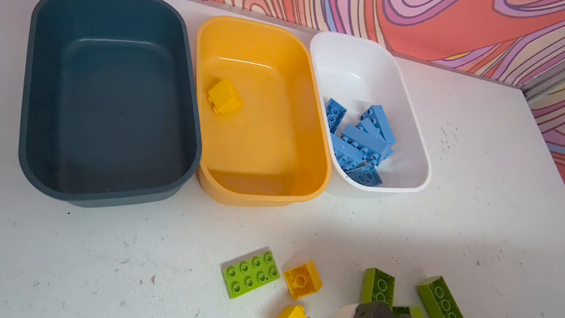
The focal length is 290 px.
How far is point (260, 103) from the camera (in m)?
0.435
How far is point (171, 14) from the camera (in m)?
0.366
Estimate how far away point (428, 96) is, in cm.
57.3
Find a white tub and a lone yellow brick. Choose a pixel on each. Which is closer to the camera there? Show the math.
White tub: pixel (358, 63), depth ≈ 49.8 cm
Lone yellow brick: pixel (224, 95), depth ≈ 39.1 cm
Depths: 39.1 < 49.8
Closer to the camera: lone yellow brick
